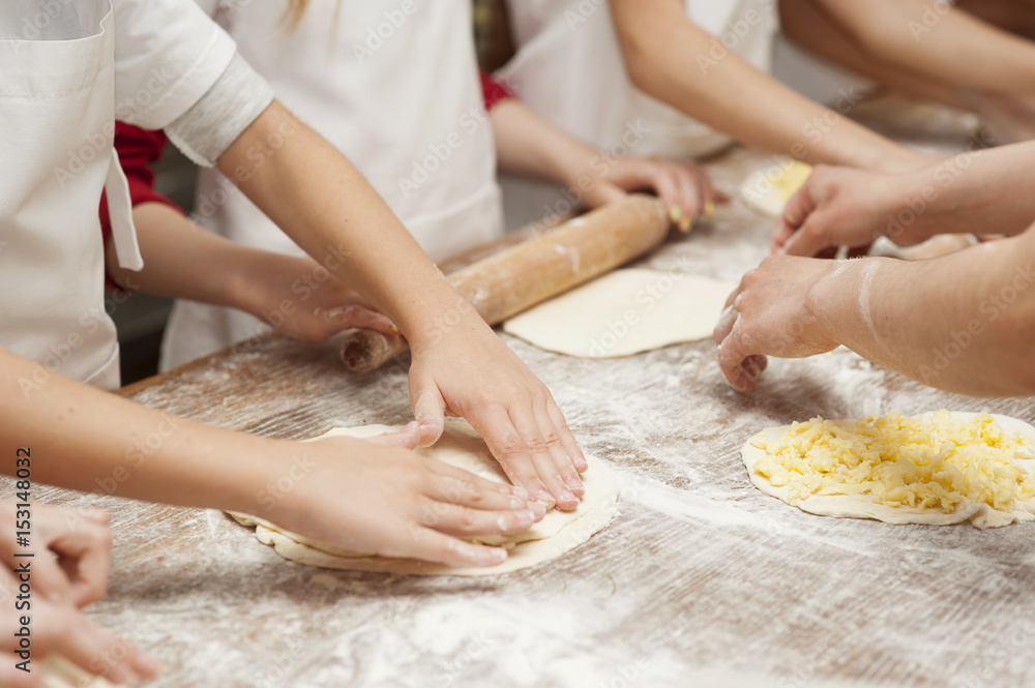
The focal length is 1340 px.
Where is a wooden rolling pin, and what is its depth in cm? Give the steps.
Location: (534, 271)
Opposite edges: (342, 358), (664, 212)
Span in the image = √((664 - 342)² + (358 - 212)²) = 354 px
True span ≈ 27.0 cm
Distance = focal length · true span / span in the image = 1340 · 27.0 / 354 = 102.2 cm
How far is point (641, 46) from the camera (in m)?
1.143
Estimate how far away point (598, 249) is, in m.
1.054
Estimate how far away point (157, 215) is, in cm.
98.5
